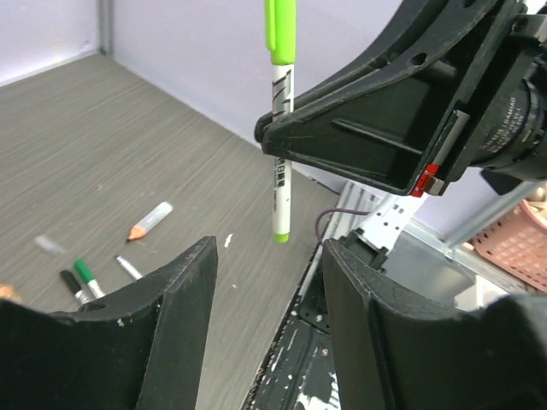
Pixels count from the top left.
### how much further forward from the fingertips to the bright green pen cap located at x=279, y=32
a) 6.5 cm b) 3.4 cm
a

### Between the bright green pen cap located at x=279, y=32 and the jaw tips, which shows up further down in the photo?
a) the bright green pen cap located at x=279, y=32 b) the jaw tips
b

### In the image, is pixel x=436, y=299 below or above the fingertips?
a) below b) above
a

